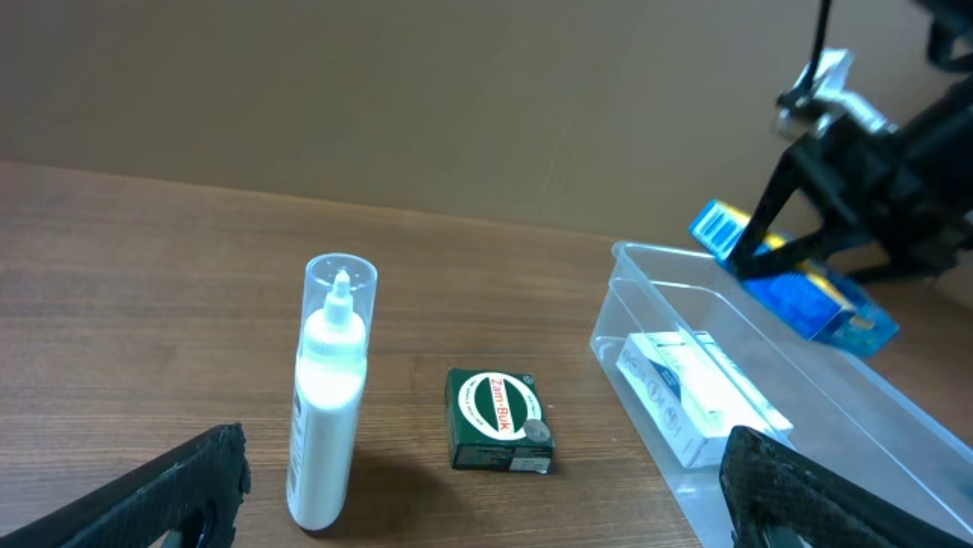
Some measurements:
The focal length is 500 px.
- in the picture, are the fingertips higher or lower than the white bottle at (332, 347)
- In the picture, the fingertips appear lower than the white bottle at (332, 347).
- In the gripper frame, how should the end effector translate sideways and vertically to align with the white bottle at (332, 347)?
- It's 6 centimetres left and 4 centimetres down in the gripper's frame.
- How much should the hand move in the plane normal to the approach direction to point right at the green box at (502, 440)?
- Aligning the claw with the green box at (502, 440) in the tool frame takes 1 centimetre right and 15 centimetres down.
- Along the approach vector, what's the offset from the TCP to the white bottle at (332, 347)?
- Roughly 10 centimetres.
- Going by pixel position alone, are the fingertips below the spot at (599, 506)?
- No.
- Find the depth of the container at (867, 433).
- It's roughly 32 centimetres from the lens.
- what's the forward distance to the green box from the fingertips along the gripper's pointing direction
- Roughly 15 centimetres.
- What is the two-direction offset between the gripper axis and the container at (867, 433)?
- The alignment correction needed for the container at (867, 433) in the gripper's own frame is 25 centimetres right and 16 centimetres down.
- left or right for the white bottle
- Left, I think.
